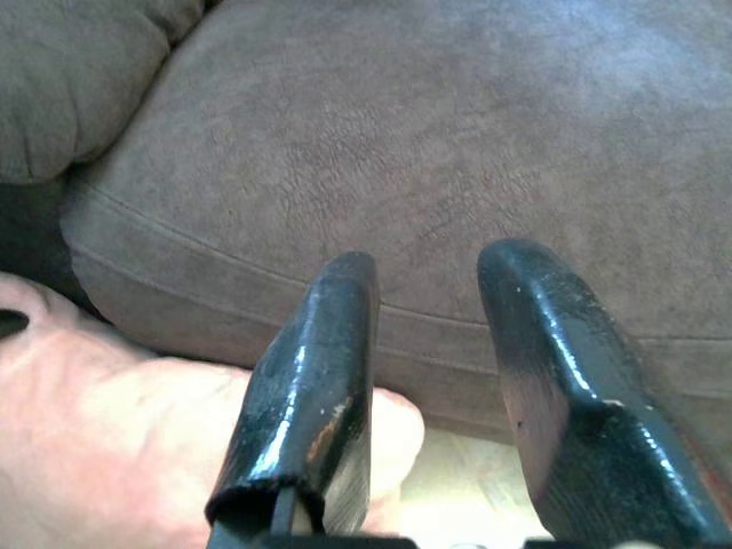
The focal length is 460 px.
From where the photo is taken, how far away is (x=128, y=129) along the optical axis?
0.271 m

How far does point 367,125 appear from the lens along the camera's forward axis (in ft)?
0.893

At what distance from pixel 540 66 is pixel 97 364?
37.2 centimetres

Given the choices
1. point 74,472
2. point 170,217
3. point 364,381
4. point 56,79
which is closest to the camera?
point 364,381

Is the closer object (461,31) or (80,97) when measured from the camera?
(80,97)

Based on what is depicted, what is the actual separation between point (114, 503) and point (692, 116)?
0.454m

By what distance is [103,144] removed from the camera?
259mm

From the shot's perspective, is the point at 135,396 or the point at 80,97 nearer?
the point at 80,97

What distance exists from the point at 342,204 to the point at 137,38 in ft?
0.509

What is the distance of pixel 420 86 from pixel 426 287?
12.6cm

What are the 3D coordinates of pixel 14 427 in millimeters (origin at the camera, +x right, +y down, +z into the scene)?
(-241, 113, 310)

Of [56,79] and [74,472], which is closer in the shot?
[56,79]

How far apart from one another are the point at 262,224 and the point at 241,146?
0.049m

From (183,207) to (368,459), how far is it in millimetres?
231

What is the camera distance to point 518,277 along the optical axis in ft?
0.249

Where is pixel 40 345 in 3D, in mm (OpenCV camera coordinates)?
(-240, 61, 332)

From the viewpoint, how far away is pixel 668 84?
29.8cm

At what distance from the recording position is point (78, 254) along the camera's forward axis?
0.281m

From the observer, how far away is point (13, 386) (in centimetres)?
31.7

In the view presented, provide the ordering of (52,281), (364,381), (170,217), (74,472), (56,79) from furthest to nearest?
(52,281) → (74,472) → (170,217) → (56,79) → (364,381)

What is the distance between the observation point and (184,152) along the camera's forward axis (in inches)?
10.56

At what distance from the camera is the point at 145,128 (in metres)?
0.272

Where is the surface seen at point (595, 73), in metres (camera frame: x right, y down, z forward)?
(0.149, -0.124, 0.297)
